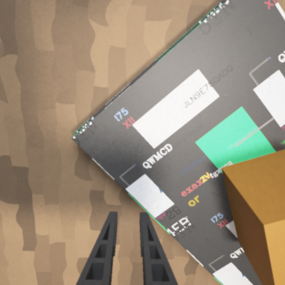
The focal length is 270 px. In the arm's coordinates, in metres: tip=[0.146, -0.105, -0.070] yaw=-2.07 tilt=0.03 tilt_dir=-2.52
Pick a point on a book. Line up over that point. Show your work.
Book: at (211, 123)
Spot straight below the gripper: (128, 193)
Error right in the picture ≈ 0.049 m
Error up in the picture ≈ 0.055 m
Picture right, in the arm's axes = (cos(yaw), sin(yaw)) = (cos(-2.07), sin(-2.07)) = (-0.479, -0.878)
Picture up, in the arm's axes = (-sin(yaw), cos(yaw)) = (0.878, -0.479)
Move = error right × picture right + error up × picture up = 0.049 × (-0.479, -0.878) + 0.055 × (0.878, -0.479) = (0.025, -0.069) m
New position = tip + move = (0.146, -0.105) + (0.025, -0.069) = (0.171, -0.174) m
Length of the move = √(0.025² + (-0.069)²) = 0.073 m
Lined up to begin with (within 0.02 m)? 0.073 ≥ 0.02, so no
